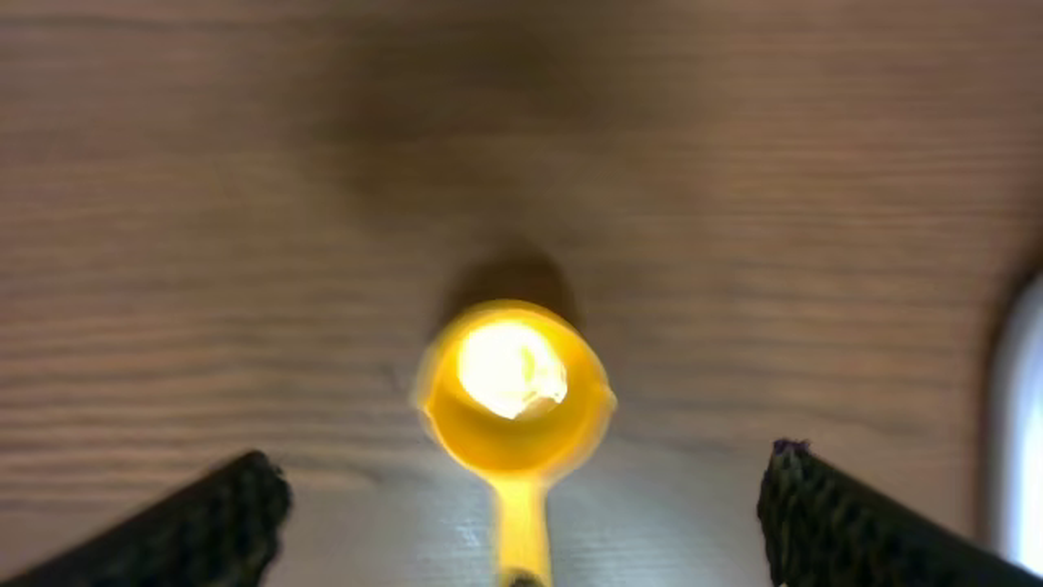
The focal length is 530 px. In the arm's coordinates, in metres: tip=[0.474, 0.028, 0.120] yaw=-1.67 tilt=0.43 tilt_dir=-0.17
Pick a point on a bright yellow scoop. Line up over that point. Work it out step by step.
Bright yellow scoop: pixel (515, 400)
Where the gripper would land: (513, 369)
Error right in the image ~ 0.001 m
Error up in the image ~ -0.013 m
Image right, in the arm's axes = (cos(yaw), sin(yaw)) = (cos(-1.67), sin(-1.67)) = (-0.099, -0.995)
Image up, in the arm's axes = (-sin(yaw), cos(yaw)) = (0.995, -0.099)
Move = error right * image right + error up * image up = 0.001 * (-0.099, -0.995) + (-0.013) * (0.995, -0.099) = (-0.013, 0.000) m
Goal = tip + move = (0.474, 0.028) + (-0.013, 0.000) = (0.461, 0.028) m
Distance to move = sqrt((-0.013)**2 + 0.000**2) = 0.013 m
Lined up to begin with (within 0.02 m)? 0.013 < 0.02, so yes
